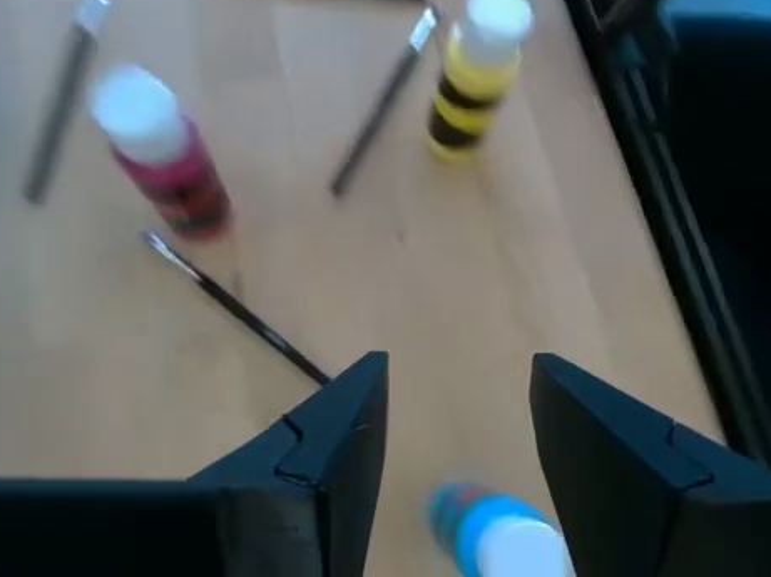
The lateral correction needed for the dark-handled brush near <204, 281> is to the left.
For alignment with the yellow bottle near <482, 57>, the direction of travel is right.
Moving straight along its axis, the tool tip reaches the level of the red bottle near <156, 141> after 10.1 centimeters.
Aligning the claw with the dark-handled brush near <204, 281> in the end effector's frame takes 11.2 centimeters to the left and 3.6 centimeters down.
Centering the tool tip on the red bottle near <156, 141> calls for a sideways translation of 10.1 centimeters to the left.
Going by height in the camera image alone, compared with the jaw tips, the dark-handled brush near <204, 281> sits higher.
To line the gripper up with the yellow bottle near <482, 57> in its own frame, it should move 2.1 centimeters to the right and 6.6 centimeters up.
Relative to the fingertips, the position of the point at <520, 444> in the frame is lower.
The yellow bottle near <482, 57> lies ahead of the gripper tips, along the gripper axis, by 15.0 centimeters.
